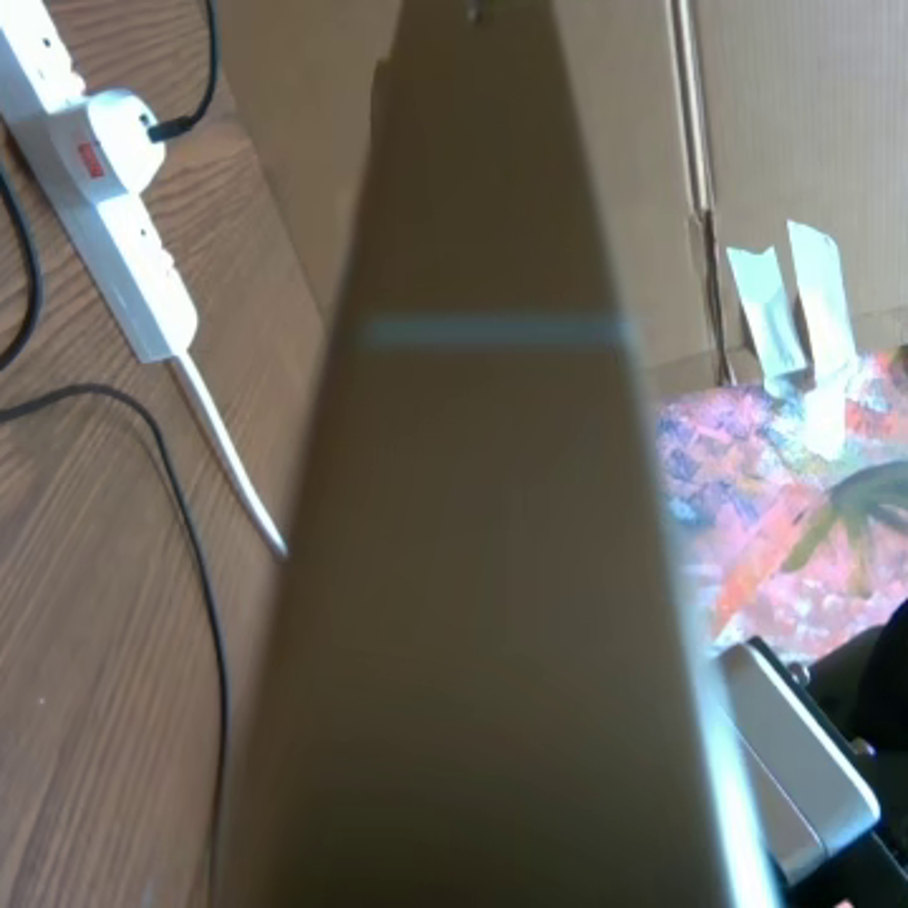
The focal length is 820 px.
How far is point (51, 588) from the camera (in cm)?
38.0
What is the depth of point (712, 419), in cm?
104.9
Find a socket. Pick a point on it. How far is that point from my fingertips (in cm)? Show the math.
Where the fingertips would meet: pixel (488, 745), depth ≈ 9.5 cm
Socket: pixel (94, 155), depth ≈ 41.8 cm
Ahead = object depth - fingertip depth = 41.8 - 9.5 = 32.3 cm
Right of the fingertips ≈ -20.5 cm
Down from the fingertips ≈ -18.8 cm
Distance = sqrt(ahead^2 + right^2 + down^2) = sqrt(32.3^2 + (-20.5)^2 + (-18.8)^2) = 42.6 cm
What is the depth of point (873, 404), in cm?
105.0
